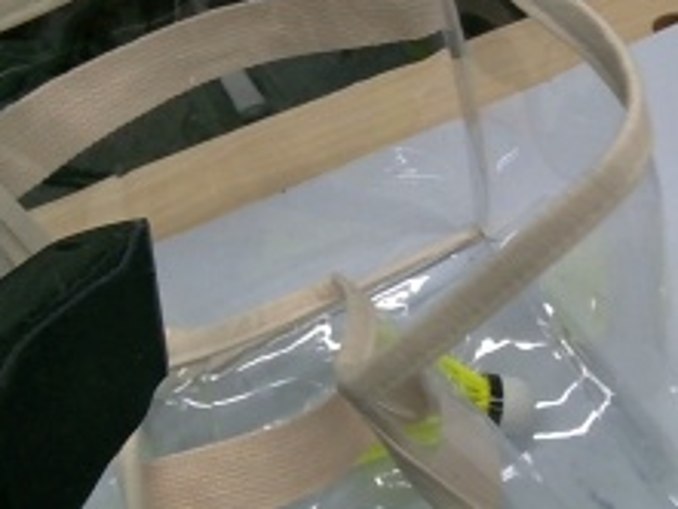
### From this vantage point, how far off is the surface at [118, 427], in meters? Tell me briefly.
The depth of the surface at [118, 427] is 0.08 m.

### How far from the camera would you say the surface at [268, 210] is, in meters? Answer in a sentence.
The camera sees the surface at [268, 210] at a depth of 0.40 m.

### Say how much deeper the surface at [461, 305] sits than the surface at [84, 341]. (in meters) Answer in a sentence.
How much farther the surface at [461, 305] is than the surface at [84, 341] from the camera: 0.07 m.

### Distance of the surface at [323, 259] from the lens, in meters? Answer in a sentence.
Seen from the camera, the surface at [323, 259] lies at a depth of 0.37 m.

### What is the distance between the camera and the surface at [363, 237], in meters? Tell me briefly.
The surface at [363, 237] sits 0.38 m from the camera.

